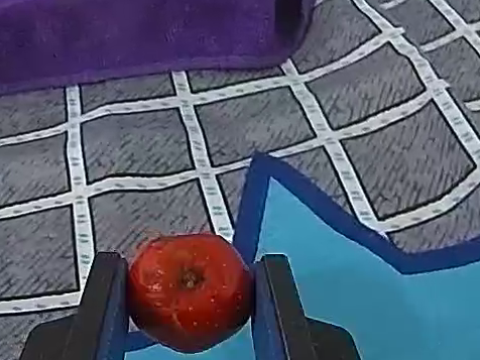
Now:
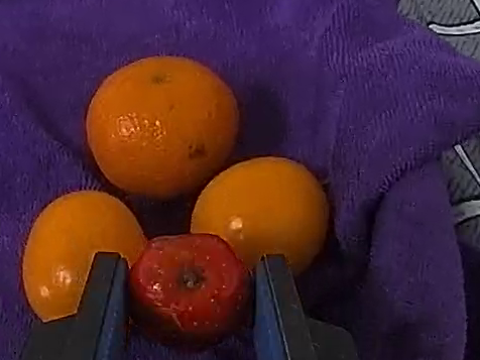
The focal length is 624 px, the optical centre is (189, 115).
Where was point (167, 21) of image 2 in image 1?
out of view
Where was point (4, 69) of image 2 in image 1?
out of view
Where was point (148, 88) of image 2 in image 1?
out of view
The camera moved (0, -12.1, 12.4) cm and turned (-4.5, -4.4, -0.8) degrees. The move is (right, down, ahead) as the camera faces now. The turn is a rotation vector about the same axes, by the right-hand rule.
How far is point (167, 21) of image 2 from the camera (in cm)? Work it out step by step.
In image 1: out of view, so can't triangulate
Depth: about 22.7 cm
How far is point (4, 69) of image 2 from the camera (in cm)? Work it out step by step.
In image 1: out of view, so can't triangulate
Depth: about 22.2 cm
